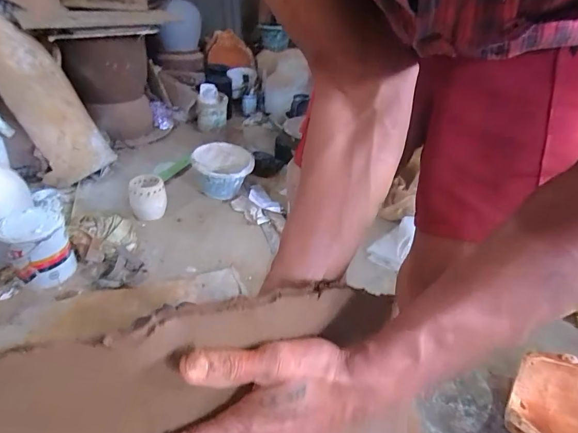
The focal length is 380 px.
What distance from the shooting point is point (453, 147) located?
46.3 cm

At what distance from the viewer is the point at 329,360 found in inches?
10.33

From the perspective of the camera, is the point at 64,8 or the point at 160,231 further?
the point at 64,8

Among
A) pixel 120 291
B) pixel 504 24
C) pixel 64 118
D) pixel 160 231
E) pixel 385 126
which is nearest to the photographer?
pixel 504 24

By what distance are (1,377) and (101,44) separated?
6.898 ft

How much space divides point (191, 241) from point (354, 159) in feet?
3.85

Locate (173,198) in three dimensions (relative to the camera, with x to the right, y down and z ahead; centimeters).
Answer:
(-49.5, -7.6, 160.3)

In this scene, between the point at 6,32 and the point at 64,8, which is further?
the point at 64,8

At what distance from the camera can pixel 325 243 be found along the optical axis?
32.8cm

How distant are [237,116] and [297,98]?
73.0 cm

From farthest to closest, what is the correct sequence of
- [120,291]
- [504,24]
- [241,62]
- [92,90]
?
[241,62]
[92,90]
[120,291]
[504,24]

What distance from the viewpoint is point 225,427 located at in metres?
0.26

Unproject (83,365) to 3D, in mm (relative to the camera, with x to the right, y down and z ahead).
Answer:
(-128, 93, 230)

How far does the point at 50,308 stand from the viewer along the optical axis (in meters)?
1.10

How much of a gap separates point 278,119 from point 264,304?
2222 millimetres

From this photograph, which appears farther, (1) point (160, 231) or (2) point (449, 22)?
(1) point (160, 231)

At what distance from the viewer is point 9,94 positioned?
4.863 feet

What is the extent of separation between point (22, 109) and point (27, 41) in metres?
0.34

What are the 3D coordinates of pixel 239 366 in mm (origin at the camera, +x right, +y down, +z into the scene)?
(-32, 96, 240)

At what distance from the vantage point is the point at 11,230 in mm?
1107

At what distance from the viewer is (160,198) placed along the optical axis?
1495 mm

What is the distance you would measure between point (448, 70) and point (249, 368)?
40.8cm

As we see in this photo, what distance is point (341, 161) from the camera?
33.7cm
